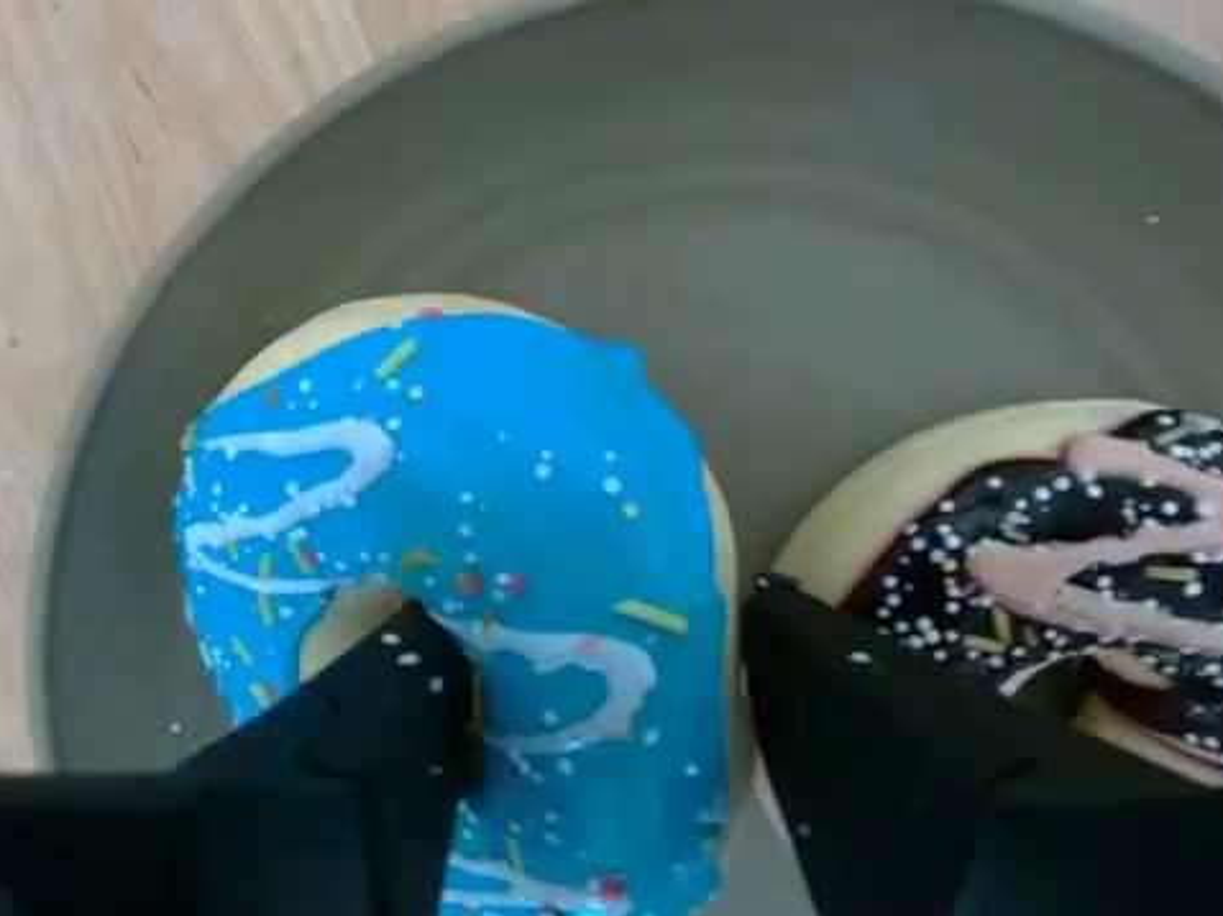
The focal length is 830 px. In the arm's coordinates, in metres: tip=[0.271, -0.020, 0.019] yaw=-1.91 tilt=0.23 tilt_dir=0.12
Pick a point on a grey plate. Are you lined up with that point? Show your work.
Grey plate: pixel (935, 177)
Going straight down, the gripper lands at: (607, 605)
Error right in the picture ≈ 0.047 m
Error up in the picture ≈ 0.058 m
Picture right, in the arm's axes = (cos(yaw), sin(yaw)) = (cos(-1.91), sin(-1.91)) = (-0.333, -0.943)
Picture up, in the arm's axes = (-sin(yaw), cos(yaw)) = (0.943, -0.333)
Move = error right × picture right + error up × picture up = 0.047 × (-0.333, -0.943) + 0.058 × (0.943, -0.333) = (0.039, -0.064) m
Target = tip + move = (0.271, -0.020) + (0.039, -0.064) = (0.310, -0.084) m
Length of the move = √(0.039² + (-0.064)²) = 0.075 m
Lined up (within 0.02 m)? 0.075 ≥ 0.02, so no
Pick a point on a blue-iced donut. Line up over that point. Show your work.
Blue-iced donut: pixel (472, 602)
Going straight down, the gripper lands at: (607, 605)
Error right in the picture ≈ -0.014 m
Error up in the picture ≈ 0.007 m
Picture right, in the arm's axes = (cos(yaw), sin(yaw)) = (cos(-1.91), sin(-1.91)) = (-0.333, -0.943)
Picture up, in the arm's axes = (-sin(yaw), cos(yaw)) = (0.943, -0.333)
Move = error right × picture right + error up × picture up = -0.014 × (-0.333, -0.943) + 0.007 × (0.943, -0.333) = (0.011, 0.011) m
Target = tip + move = (0.271, -0.020) + (0.011, 0.011) = (0.282, -0.009) m
Length of the move = √(0.011² + 0.011²) = 0.016 m
Lined up to begin with (within 0.02 m)? 0.016 < 0.02, so yes
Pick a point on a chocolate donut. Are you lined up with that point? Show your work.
Chocolate donut: pixel (1091, 576)
Going straight down, the gripper lands at: (607, 605)
Error right in the picture ≈ 0.055 m
Error up in the picture ≈ 0.008 m
Picture right, in the arm's axes = (cos(yaw), sin(yaw)) = (cos(-1.91), sin(-1.91)) = (-0.333, -0.943)
Picture up, in the arm's axes = (-sin(yaw), cos(yaw)) = (0.943, -0.333)
Move = error right × picture right + error up × picture up = 0.055 × (-0.333, -0.943) + 0.008 × (0.943, -0.333) = (-0.011, -0.055) m
Target = tip + move = (0.271, -0.020) + (-0.011, -0.055) = (0.260, -0.075) m
Length of the move = √((-0.011)² + (-0.055)²) = 0.056 m
Lined up (within 0.02 m)? 0.056 ≥ 0.02, so no
